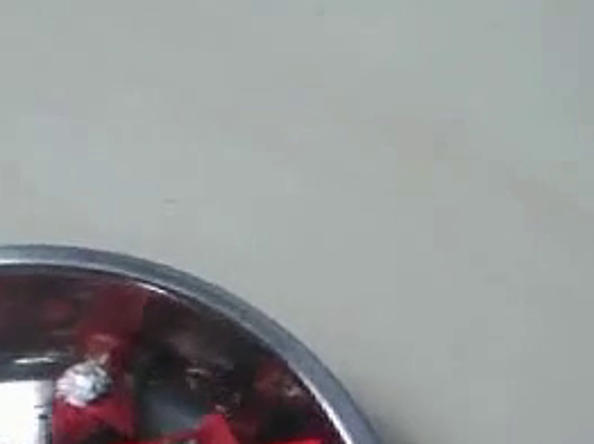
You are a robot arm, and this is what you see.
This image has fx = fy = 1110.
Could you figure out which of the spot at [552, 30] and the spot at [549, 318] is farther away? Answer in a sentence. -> Between the spot at [552, 30] and the spot at [549, 318], the more distant from the lens is the spot at [552, 30].
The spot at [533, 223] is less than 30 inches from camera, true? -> yes
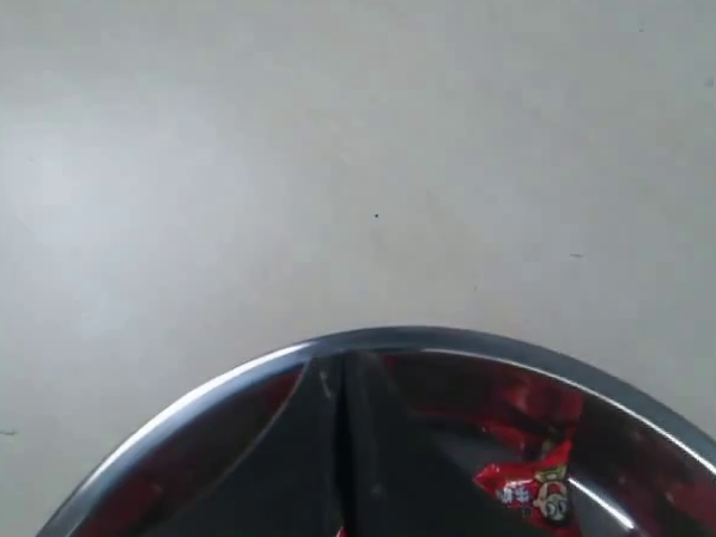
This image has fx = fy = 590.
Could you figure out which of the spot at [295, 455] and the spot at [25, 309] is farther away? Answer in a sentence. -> Between the spot at [295, 455] and the spot at [25, 309], the more distant from the lens is the spot at [25, 309].
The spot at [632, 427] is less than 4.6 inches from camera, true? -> no
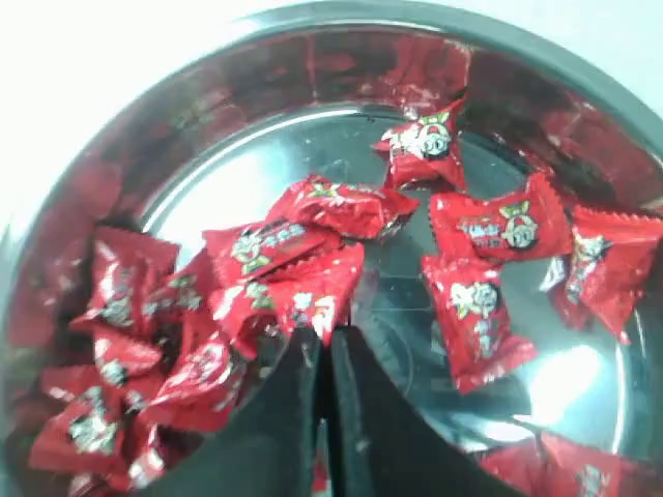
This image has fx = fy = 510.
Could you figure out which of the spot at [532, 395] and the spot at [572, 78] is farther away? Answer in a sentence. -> Between the spot at [532, 395] and the spot at [572, 78], the more distant from the lens is the spot at [532, 395].
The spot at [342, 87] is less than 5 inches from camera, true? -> no
